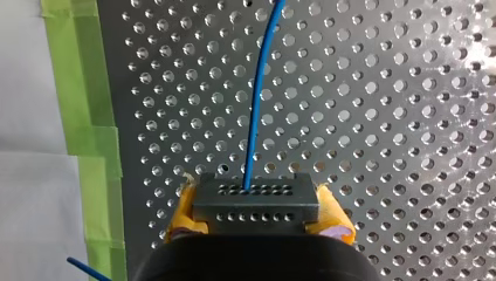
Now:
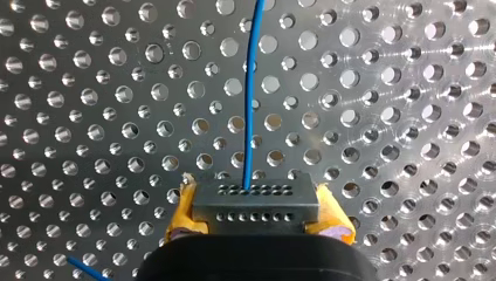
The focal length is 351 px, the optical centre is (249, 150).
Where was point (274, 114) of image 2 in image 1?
[372, 184]
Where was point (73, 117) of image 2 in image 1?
hidden
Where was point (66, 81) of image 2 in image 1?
[231, 157]
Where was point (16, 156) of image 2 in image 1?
hidden
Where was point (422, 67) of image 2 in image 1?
[477, 158]
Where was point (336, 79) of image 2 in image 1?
[417, 163]
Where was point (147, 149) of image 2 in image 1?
hidden
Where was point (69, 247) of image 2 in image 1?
hidden
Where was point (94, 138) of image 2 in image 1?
hidden
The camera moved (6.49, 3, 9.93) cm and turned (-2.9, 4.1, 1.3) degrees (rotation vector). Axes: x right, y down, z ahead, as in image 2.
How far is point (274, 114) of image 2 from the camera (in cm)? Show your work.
Match in image 1: (372, 184)
Lens distortion: small
Without the rotation = (372, 184) rotated by (2.9, -4.1, -1.3) degrees = (345, 163)
Shift in x = 345 - 274 = 71 px
Pixels from centre = 345 - 249 = 96 px
Depth = (focal length * move right - pixels from centre * move ahead) / shift = (351 * 6.49 - 96 * 9.93) / 71 = (2277.99 - 953.28) / 71 = 1324.71 / 71 = 18.7 cm
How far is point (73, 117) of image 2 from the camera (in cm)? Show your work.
Match in image 1: hidden, so can't triangulate
Depth: about 20.0 cm
